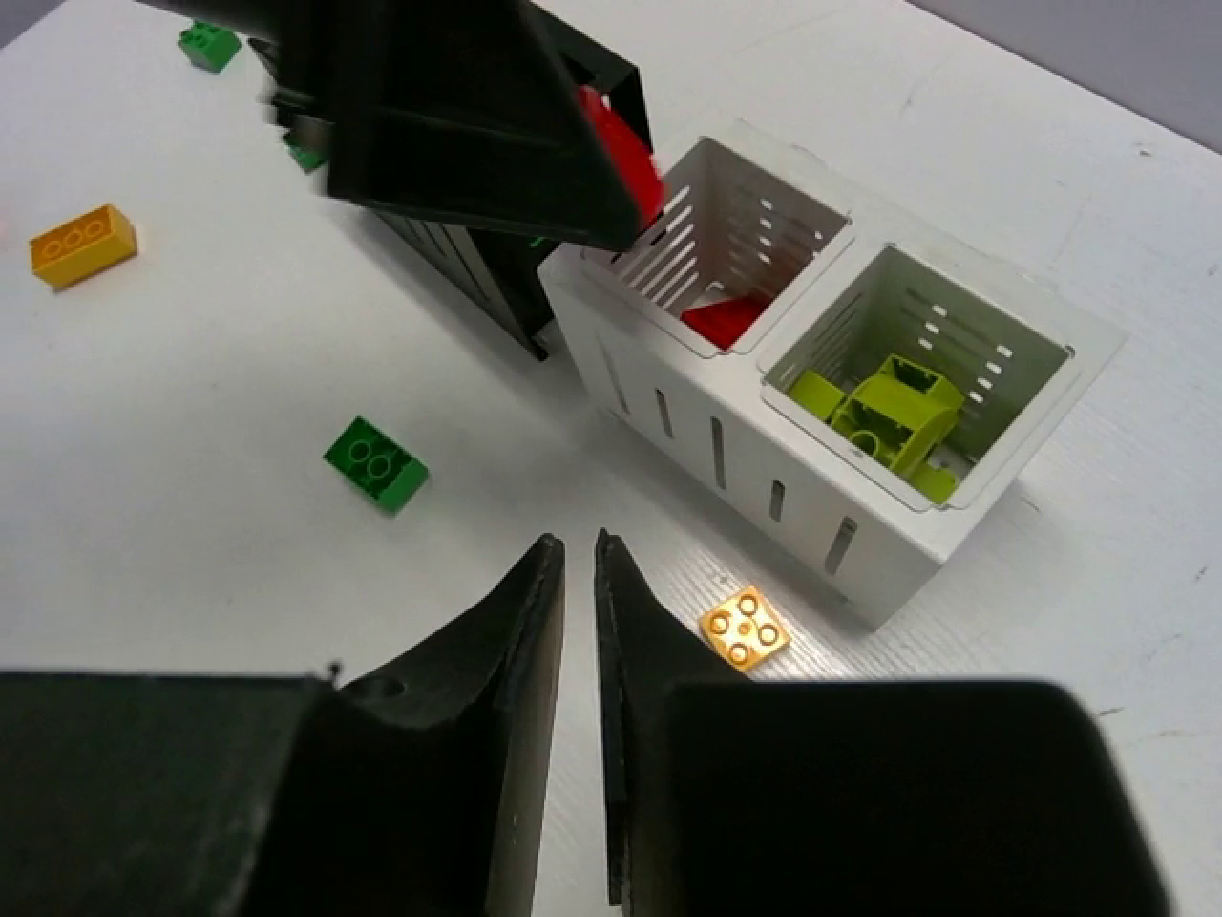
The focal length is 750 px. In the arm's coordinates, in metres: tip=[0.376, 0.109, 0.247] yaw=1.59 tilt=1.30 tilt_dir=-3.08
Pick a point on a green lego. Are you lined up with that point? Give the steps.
Green lego: pixel (384, 469)
Spot straight below the gripper: (673, 694)
Error right in the picture ≈ -0.156 m
Error up in the picture ≈ 0.122 m
Picture right, in the arm's axes = (cos(yaw), sin(yaw)) = (cos(1.59), sin(1.59)) = (-0.019, 1.000)
Picture up, in the arm's axes = (-sin(yaw), cos(yaw)) = (-1.000, -0.019)
Move = error right × picture right + error up × picture up = -0.156 × (-0.019, 1.000) + 0.122 × (-1.000, -0.019) = (-0.119, -0.158) m
New position = tip + move = (0.376, 0.109) + (-0.119, -0.158) = (0.257, -0.049) m
Length of the move = √((-0.119)² + (-0.158)²) = 0.198 m
Lined up (within 0.02 m)? 0.198 ≥ 0.02, so no
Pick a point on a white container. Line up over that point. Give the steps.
White container: pixel (863, 281)
Spot straight below the gripper: (673, 694)
Error right in the picture ≈ 0.088 m
Error up in the picture ≈ 0.135 m
Picture right, in the arm's axes = (cos(yaw), sin(yaw)) = (cos(1.59), sin(1.59)) = (-0.019, 1.000)
Picture up, in the arm's axes = (-sin(yaw), cos(yaw)) = (-1.000, -0.019)
Move = error right × picture right + error up × picture up = 0.088 × (-0.019, 1.000) + 0.135 × (-1.000, -0.019) = (-0.137, 0.085) m
New position = tip + move = (0.376, 0.109) + (-0.137, 0.085) = (0.239, 0.194) m
Length of the move = √((-0.137)² + 0.085²) = 0.161 m
Lined up before moving (within 0.02 m)? 0.161 ≥ 0.02, so no
